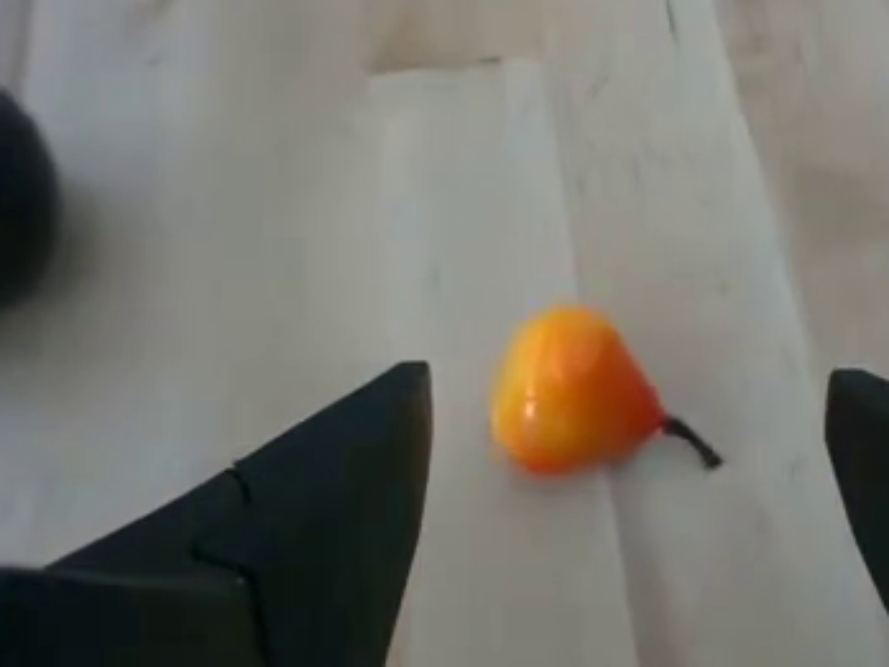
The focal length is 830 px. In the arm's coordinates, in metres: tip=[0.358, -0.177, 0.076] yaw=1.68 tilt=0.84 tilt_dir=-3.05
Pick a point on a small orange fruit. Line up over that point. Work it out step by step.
Small orange fruit: at (570, 397)
Where the gripper would land: (602, 497)
Error right in the image ≈ -0.007 m
Error up in the image ≈ 0.013 m
Image right, in the arm's axes = (cos(yaw), sin(yaw)) = (cos(1.68), sin(1.68)) = (-0.109, 0.994)
Image up, in the arm's axes = (-sin(yaw), cos(yaw)) = (-0.994, -0.109)
Move = error right × image right + error up × image up = -0.007 × (-0.109, 0.994) + 0.013 × (-0.994, -0.109) = (-0.012, -0.008) m
Target = tip + move = (0.358, -0.177) + (-0.012, -0.008) = (0.346, -0.185) m
Distance to move = √((-0.012)² + (-0.008)²) = 0.014 m
Lined up before moving (within 0.02 m)? 0.014 < 0.02, so yes
